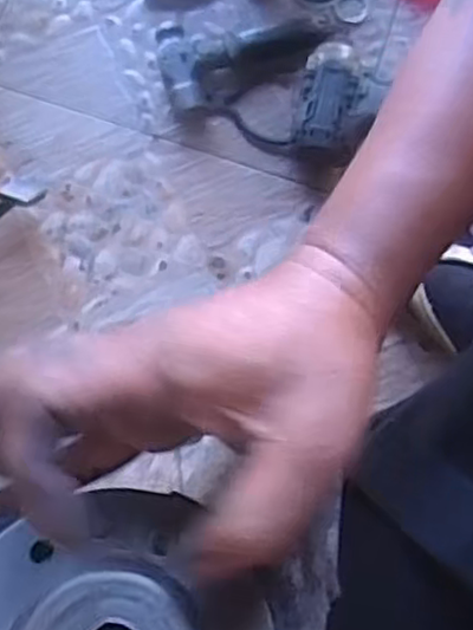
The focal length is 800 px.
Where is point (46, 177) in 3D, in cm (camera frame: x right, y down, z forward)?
(-19.3, -14.2, 80.8)

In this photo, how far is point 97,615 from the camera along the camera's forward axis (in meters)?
0.284

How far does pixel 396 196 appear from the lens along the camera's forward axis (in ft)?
0.939

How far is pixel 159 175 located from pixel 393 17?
30.7 centimetres

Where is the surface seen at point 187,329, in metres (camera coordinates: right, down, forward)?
(-0.016, 0.003, 0.263)

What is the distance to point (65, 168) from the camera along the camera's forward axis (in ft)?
2.652

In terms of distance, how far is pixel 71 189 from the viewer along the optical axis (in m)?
0.804

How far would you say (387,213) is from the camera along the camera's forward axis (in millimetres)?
286

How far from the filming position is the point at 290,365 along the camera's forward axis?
26.1 centimetres

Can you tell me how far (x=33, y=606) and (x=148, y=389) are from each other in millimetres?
85

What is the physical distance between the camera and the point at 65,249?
0.797m

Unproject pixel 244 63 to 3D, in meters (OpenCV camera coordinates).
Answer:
(0.007, -0.262, 0.794)

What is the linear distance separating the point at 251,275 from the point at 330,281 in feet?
1.661

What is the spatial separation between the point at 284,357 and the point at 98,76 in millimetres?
639

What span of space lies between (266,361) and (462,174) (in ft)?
0.337

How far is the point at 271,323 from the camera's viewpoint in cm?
26.8

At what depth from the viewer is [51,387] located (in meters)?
0.246

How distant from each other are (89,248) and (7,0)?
0.974 ft
